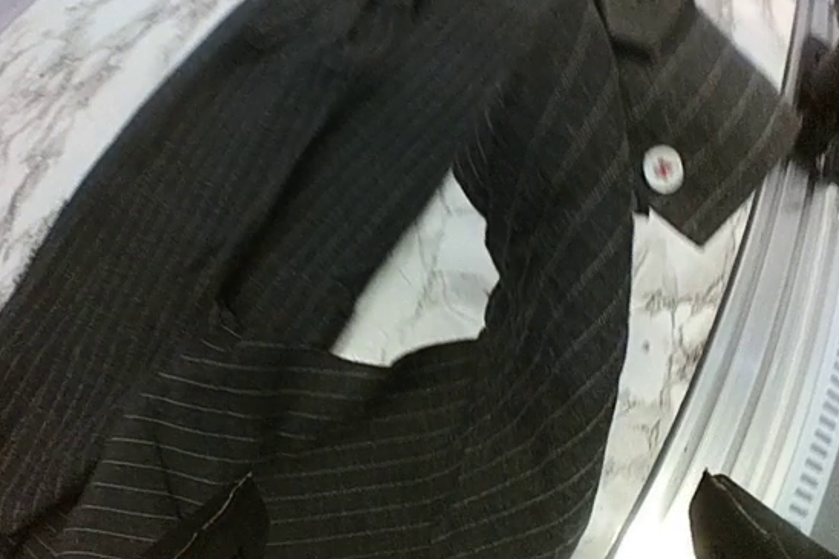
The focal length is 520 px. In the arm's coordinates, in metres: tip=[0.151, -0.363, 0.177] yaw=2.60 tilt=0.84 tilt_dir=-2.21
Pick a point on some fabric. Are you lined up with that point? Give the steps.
Fabric: at (196, 305)
Going straight down, the gripper lands at: (448, 481)
Gap right in the image: about -0.134 m
Gap up in the image: about 0.084 m
Image right, in the arm's axes = (cos(yaw), sin(yaw)) = (cos(2.60), sin(2.60)) = (-0.857, 0.516)
Image up, in the arm's axes = (-sin(yaw), cos(yaw)) = (-0.516, -0.857)
Move = gap right * image right + gap up * image up = -0.134 * (-0.857, 0.516) + 0.084 * (-0.516, -0.857) = (0.071, -0.141) m
New position = tip + move = (0.151, -0.363) + (0.071, -0.141) = (0.222, -0.504) m
Length of the move = sqrt(0.071^2 + (-0.141)^2) = 0.158 m
Lined up (within 0.02 m)? 0.158 >= 0.02, so no
